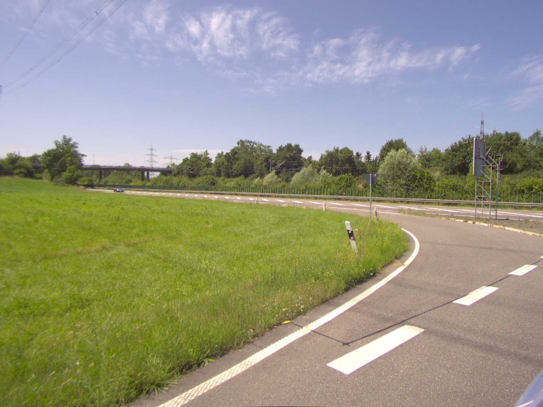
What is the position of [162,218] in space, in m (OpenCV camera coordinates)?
(-6.89, 0.90, 21.59)

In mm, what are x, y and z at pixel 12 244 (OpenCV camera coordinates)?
(-8259, 1251, 11134)

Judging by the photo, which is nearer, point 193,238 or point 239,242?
point 239,242

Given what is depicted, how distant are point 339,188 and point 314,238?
134 ft

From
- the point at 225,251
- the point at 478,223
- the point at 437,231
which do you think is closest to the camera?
the point at 225,251

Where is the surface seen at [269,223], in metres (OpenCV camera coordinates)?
(-0.09, 1.16, 20.94)

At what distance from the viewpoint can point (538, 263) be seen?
7.94m

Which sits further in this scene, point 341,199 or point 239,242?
point 341,199

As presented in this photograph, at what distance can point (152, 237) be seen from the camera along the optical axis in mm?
12781

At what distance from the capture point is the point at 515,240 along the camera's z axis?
12.2m

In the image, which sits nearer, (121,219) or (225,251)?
(225,251)

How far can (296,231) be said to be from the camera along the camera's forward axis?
1577 cm

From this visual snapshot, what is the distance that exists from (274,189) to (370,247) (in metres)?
55.1

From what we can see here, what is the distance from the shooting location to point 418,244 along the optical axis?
11413mm

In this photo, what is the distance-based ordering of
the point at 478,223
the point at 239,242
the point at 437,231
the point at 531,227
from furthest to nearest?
1. the point at 478,223
2. the point at 531,227
3. the point at 437,231
4. the point at 239,242

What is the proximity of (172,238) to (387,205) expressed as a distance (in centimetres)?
3196

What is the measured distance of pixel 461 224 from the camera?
19010mm

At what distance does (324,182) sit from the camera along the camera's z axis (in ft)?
189

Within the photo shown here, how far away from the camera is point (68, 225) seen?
1607cm

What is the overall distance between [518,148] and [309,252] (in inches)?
2824

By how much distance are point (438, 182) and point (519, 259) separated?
39.1 metres

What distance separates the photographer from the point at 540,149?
222 feet

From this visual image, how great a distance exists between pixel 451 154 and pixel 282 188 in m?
36.9
